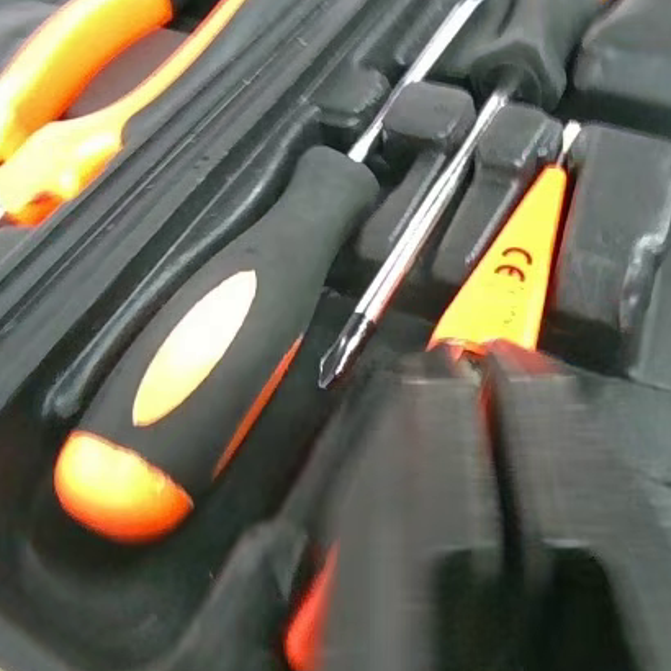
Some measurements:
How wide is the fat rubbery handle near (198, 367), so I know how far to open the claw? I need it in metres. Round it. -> 0.02 m
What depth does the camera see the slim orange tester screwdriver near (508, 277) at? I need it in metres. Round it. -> 0.11 m
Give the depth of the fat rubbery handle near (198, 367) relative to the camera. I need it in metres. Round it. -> 0.10 m
